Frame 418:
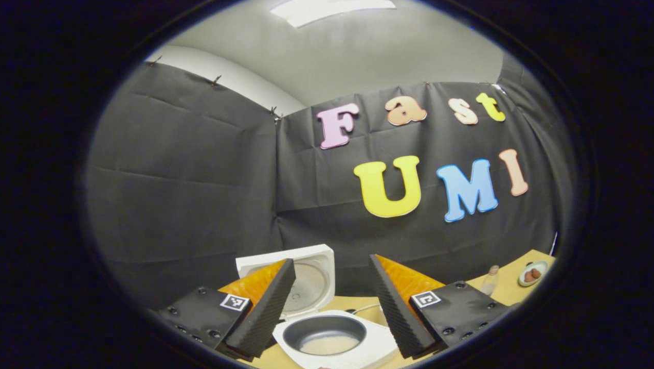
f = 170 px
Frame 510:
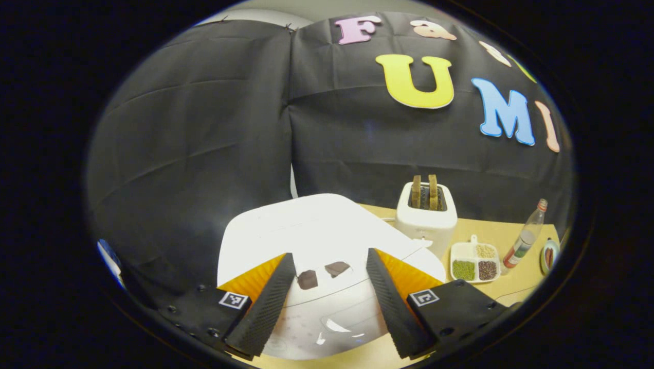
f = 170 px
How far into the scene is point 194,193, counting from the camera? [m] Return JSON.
{"value_m": 0.554}
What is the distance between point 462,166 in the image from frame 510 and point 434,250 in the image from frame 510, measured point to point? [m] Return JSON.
{"value_m": 0.447}
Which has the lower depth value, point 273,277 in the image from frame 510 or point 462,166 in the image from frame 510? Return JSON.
{"value": "point 273,277 in the image from frame 510"}
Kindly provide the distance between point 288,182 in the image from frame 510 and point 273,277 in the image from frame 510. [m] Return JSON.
{"value_m": 0.904}
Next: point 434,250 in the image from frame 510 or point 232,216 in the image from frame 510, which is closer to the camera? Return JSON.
{"value": "point 434,250 in the image from frame 510"}
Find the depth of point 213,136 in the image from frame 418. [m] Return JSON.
{"value_m": 0.733}
